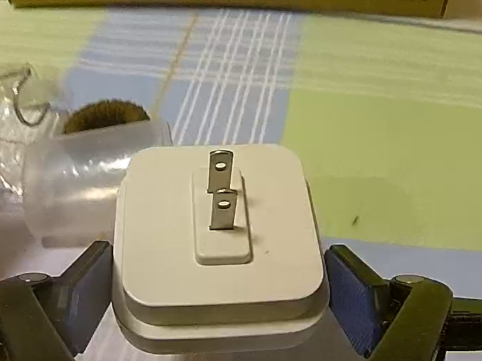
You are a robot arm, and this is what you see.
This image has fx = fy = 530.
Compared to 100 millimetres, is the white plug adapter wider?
No
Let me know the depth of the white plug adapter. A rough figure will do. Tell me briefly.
Somewhere near 124 millimetres.
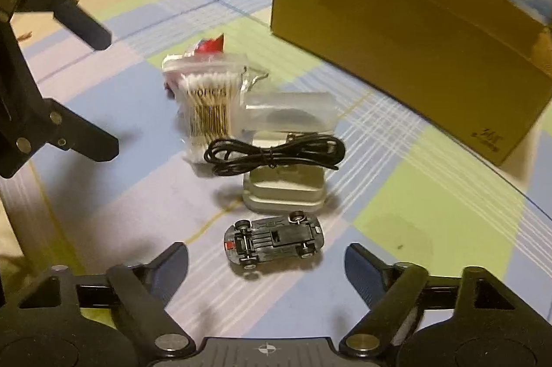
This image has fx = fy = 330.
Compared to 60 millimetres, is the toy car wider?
No
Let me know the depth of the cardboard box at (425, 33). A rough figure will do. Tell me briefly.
Somewhere near 267 millimetres.
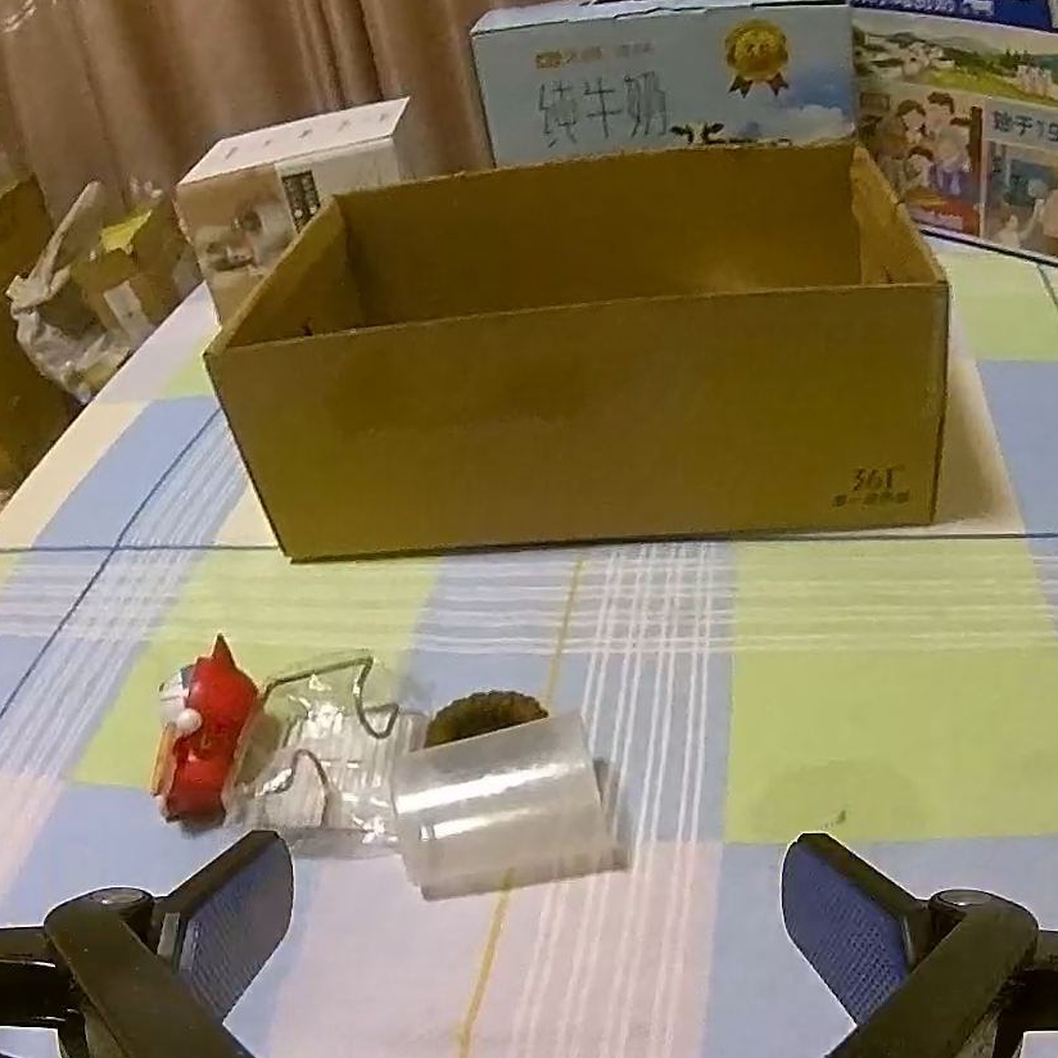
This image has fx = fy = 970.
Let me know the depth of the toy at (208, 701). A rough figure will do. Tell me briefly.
Somewhere near 368 millimetres.
